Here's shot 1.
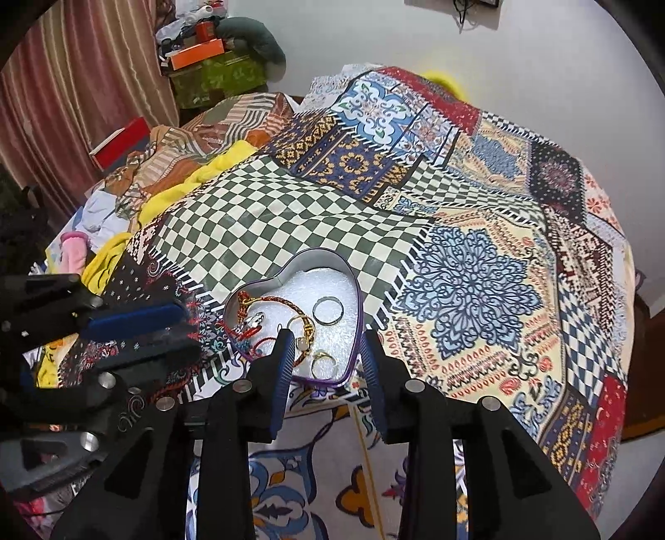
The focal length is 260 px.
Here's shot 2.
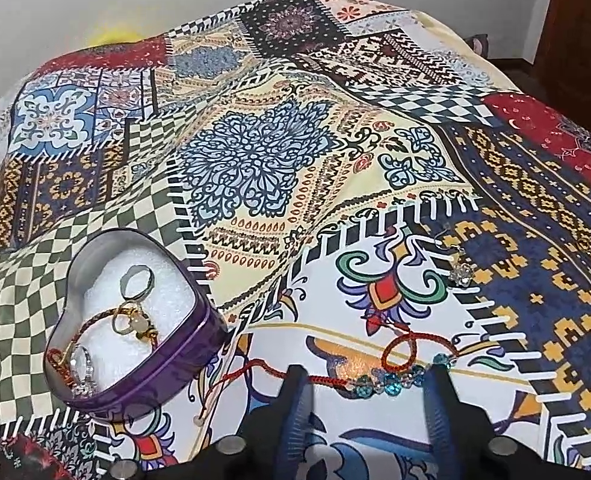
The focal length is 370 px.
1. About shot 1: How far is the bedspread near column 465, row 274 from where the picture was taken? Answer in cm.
approximately 19.9 centimeters
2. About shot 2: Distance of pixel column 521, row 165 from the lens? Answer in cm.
approximately 22.3 centimeters
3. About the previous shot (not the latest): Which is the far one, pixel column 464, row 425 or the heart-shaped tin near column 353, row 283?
the heart-shaped tin near column 353, row 283
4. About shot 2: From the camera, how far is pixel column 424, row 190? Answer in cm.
approximately 18.5 centimeters
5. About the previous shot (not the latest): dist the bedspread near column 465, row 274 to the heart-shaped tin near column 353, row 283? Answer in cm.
approximately 10.5 centimeters
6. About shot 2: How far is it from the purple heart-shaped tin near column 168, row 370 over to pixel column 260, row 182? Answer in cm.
approximately 13.1 centimeters
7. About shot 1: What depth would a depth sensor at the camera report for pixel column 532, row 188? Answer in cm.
approximately 35.8 centimeters
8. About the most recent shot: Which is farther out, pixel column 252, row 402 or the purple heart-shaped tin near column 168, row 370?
the purple heart-shaped tin near column 168, row 370
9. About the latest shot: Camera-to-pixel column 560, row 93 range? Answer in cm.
approximately 150.2 centimeters
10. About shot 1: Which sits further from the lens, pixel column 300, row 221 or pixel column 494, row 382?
pixel column 300, row 221
